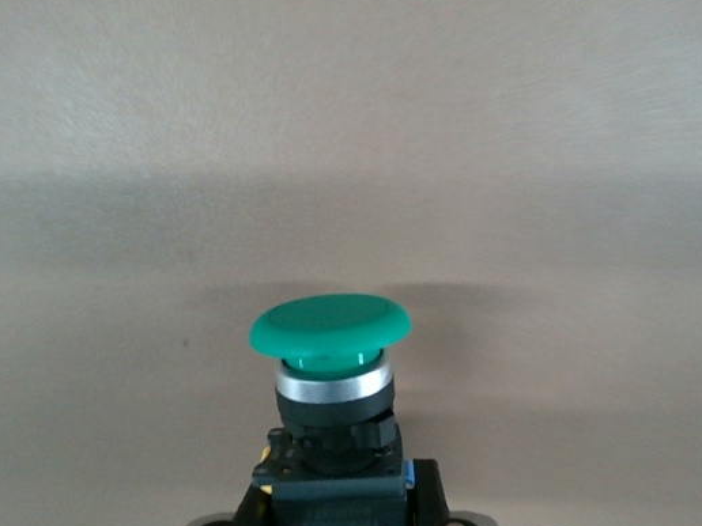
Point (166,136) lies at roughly 0.178 metres from the camera.
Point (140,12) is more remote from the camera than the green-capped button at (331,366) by 0.042 metres.
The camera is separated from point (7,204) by 0.189 metres.
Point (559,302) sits 0.173 metres from the camera.
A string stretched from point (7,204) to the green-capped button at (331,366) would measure 0.136 metres.
